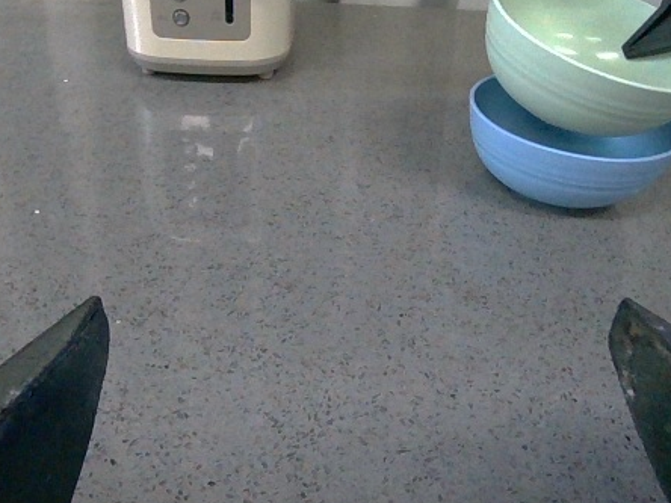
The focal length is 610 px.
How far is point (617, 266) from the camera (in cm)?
34.9
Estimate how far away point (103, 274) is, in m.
0.327
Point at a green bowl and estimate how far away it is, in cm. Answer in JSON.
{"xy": [558, 29], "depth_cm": 42.9}
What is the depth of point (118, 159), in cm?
43.2
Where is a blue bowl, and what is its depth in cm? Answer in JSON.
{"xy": [561, 168], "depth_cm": 34.9}
